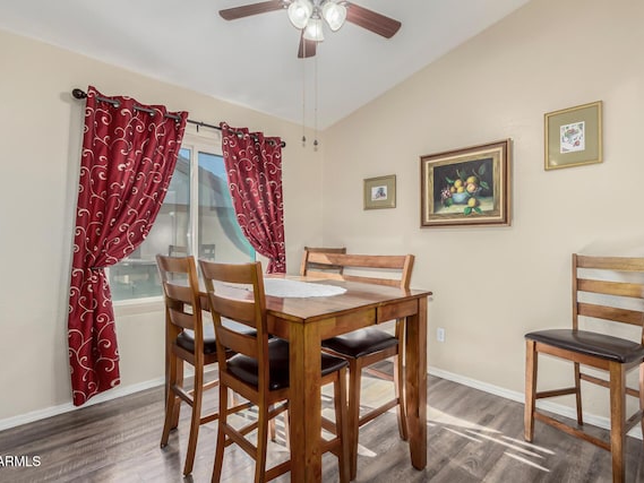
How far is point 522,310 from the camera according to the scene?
101 inches

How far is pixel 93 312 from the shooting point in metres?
2.36

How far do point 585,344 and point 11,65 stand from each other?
11.8 ft

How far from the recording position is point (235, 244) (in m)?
3.43

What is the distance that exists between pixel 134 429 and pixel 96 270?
3.38 ft

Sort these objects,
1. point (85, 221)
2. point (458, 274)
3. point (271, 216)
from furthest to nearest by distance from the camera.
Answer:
point (271, 216), point (458, 274), point (85, 221)

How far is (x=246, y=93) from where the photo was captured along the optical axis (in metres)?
3.12

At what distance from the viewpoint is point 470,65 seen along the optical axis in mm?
2814

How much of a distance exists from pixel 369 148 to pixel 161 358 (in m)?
2.62

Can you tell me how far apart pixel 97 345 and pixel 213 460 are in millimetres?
1146

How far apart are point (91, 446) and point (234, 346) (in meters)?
1.26

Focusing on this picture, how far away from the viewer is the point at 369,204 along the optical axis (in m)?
3.52

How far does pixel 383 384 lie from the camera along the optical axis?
2.86 meters

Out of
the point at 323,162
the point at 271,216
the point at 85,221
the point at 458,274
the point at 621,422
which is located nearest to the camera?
the point at 621,422

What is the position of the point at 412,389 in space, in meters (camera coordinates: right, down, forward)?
(0.45, 0.73, 1.76)

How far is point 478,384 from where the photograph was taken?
278cm

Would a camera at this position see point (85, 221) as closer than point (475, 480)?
No

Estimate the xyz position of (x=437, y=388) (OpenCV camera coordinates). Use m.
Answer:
(0.90, 1.14, 2.79)

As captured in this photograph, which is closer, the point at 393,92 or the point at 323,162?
the point at 393,92

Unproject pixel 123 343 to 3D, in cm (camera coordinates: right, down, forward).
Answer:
(-144, 74, 262)

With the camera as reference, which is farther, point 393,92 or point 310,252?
point 393,92

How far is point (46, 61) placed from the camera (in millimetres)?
2268

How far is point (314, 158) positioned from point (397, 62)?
4.38 ft
